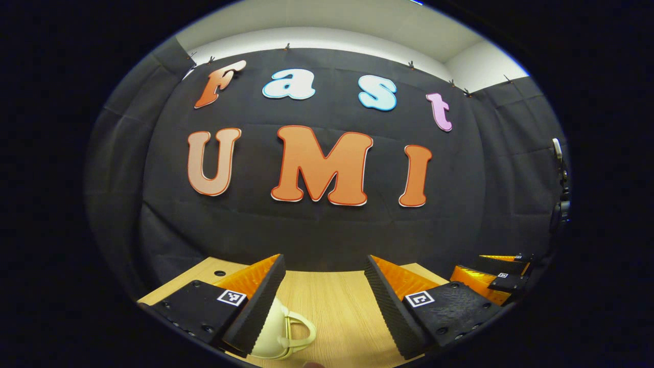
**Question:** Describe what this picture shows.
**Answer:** A fisheye view shows a gripper's two jaws over a light wooden table with a pale cup, facing a black cloth backdrop decorated with large colourful letters.

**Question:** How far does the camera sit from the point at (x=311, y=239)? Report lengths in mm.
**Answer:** The point at (x=311, y=239) sits 657 mm from the camera.

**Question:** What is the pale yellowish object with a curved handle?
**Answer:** It looks like a cup or mug.

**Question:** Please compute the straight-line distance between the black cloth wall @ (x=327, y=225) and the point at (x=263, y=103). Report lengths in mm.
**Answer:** The point at (x=263, y=103) lies at a distance from the black cloth wall @ (x=327, y=225) of about 646 mm.

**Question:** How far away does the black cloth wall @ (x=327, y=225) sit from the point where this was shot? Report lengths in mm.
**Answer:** The black cloth wall @ (x=327, y=225) has a depth from the camera of 656 mm.

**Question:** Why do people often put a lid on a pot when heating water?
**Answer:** A lid keeps the heat in, so the water boils sooner.

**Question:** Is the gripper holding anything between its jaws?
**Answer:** No, the jaws are open and don't appear to be gripping anything.

